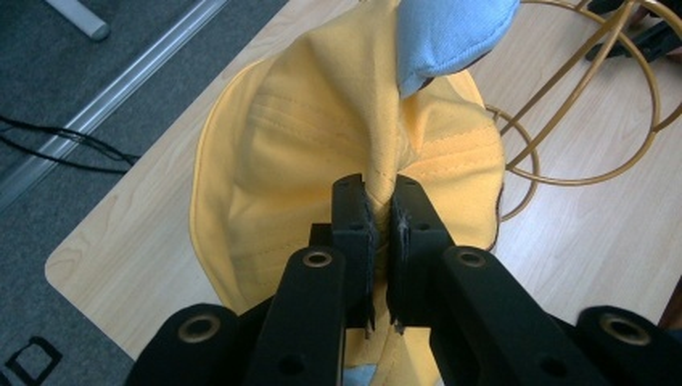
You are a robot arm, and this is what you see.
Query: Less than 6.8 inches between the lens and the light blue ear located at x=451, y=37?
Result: yes
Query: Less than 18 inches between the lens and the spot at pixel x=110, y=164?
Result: no
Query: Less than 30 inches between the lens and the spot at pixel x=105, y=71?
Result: no
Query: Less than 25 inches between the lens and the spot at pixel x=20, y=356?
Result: no
